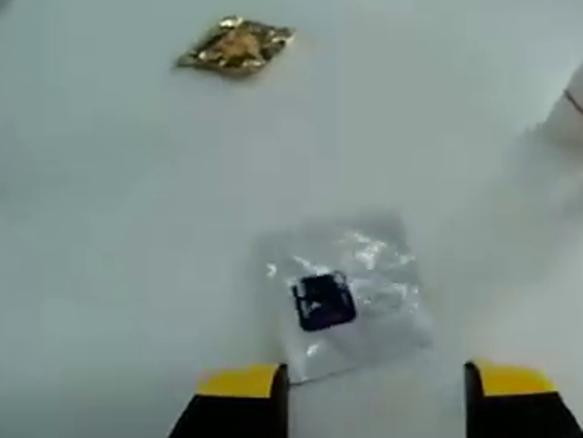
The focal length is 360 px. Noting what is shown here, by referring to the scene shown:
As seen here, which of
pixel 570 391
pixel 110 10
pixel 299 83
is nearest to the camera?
pixel 570 391

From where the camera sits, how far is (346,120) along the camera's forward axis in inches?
7.35

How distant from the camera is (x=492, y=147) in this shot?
17.7cm

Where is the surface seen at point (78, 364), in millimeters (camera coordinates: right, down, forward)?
(-97, 62, 127)

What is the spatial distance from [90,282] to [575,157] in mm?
289

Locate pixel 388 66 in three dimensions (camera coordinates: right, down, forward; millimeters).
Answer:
(60, -99, 211)

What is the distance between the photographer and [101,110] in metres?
0.196

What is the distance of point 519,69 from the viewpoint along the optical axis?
219mm

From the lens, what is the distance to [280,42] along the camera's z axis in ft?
0.725

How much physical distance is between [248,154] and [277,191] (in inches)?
1.05

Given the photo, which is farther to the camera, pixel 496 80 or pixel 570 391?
pixel 496 80

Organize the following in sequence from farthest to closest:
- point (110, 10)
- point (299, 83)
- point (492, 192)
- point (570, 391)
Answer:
point (110, 10) > point (299, 83) > point (492, 192) > point (570, 391)

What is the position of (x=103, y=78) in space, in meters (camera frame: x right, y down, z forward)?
(-0.136, -0.094, 0.212)

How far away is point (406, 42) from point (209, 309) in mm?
217

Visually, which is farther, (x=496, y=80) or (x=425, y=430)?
(x=496, y=80)

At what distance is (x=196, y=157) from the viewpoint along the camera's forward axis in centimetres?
17.6

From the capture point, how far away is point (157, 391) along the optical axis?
124 mm

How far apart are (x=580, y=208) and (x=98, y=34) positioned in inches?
14.91

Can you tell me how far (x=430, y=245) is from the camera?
15.0cm

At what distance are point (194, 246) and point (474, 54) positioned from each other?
9.22 inches

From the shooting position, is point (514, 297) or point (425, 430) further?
point (514, 297)

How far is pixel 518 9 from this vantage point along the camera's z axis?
10.99 inches

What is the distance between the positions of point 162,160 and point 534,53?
306 mm
